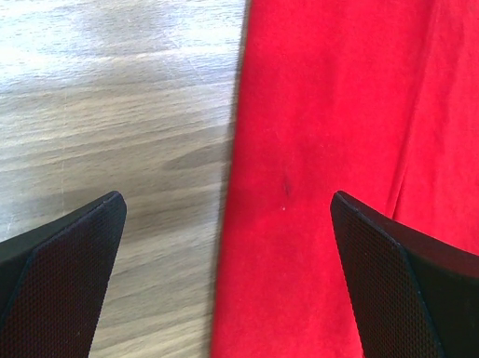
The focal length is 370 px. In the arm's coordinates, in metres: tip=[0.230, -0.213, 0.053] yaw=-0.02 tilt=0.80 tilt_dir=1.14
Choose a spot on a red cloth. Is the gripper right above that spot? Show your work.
Red cloth: pixel (390, 62)
Going straight down, the gripper lands at: (199, 180)
Error right in the image ≈ 0.118 m
Error up in the image ≈ 0.061 m
Image right, in the arm's axes = (cos(yaw), sin(yaw)) = (cos(-0.02), sin(-0.02)) = (1.000, -0.020)
Image up, in the arm's axes = (-sin(yaw), cos(yaw)) = (0.020, 1.000)
Move = error right × image right + error up × image up = 0.118 × (1.000, -0.020) + 0.061 × (0.020, 1.000) = (0.119, 0.059) m
Goal = tip + move = (0.230, -0.213) + (0.119, 0.059) = (0.349, -0.154) m
Distance to move = √(0.119² + 0.059²) = 0.133 m
Lined up (within 0.02 m)? 0.133 ≥ 0.02, so no
